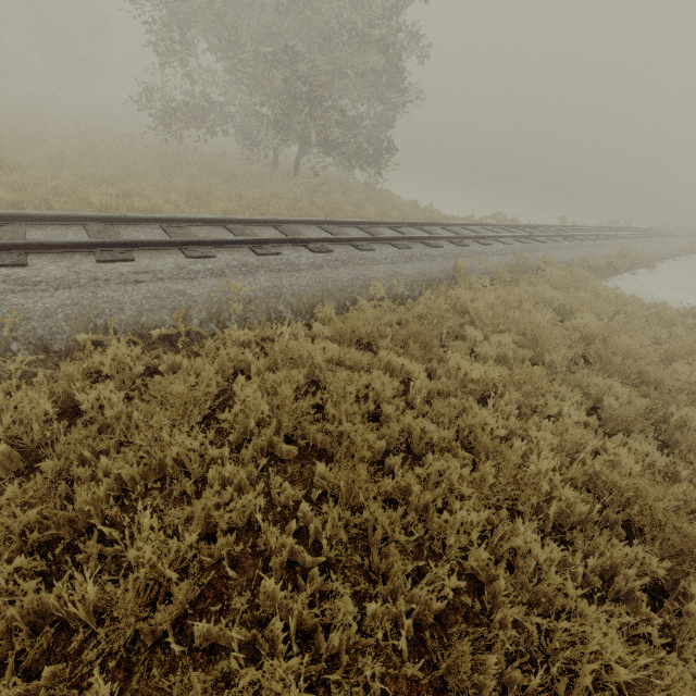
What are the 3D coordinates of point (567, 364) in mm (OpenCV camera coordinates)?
(4391, 338, 6973)

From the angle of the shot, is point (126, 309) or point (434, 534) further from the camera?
point (126, 309)

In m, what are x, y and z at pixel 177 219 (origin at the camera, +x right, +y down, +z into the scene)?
(-3.83, -2.90, 7.82)

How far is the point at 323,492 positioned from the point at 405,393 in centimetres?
221

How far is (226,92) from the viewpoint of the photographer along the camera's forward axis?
16.0 metres

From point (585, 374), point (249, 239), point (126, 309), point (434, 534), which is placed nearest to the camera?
point (434, 534)

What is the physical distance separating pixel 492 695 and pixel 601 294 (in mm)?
11452

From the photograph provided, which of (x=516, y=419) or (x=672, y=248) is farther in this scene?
(x=672, y=248)

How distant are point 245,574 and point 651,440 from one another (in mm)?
6191

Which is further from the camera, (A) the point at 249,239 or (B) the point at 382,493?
(A) the point at 249,239

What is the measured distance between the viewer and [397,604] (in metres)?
2.68

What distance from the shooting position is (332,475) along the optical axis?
134 inches

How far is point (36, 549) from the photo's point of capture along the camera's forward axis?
279 cm

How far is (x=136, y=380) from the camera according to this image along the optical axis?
14.0ft

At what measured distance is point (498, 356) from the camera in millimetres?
6453

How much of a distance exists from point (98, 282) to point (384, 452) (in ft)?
16.5

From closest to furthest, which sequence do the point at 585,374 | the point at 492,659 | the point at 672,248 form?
1. the point at 492,659
2. the point at 585,374
3. the point at 672,248

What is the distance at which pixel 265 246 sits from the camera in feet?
25.3

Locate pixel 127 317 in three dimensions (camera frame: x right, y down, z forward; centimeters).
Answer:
(-313, -44, 495)

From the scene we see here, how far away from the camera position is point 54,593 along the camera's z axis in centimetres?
232
